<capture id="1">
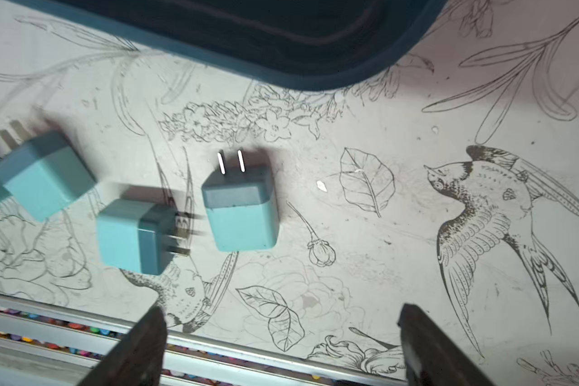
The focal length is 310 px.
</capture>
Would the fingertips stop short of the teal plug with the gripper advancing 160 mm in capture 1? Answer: no
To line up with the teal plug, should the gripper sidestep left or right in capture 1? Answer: left
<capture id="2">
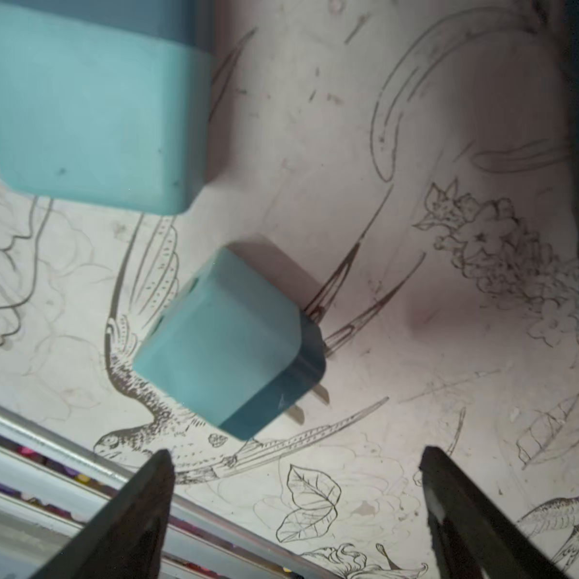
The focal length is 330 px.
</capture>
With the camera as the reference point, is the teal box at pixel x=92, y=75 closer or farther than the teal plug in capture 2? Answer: closer
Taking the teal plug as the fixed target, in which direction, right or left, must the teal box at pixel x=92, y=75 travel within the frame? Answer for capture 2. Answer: right
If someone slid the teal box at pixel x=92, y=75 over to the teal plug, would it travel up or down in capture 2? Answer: down
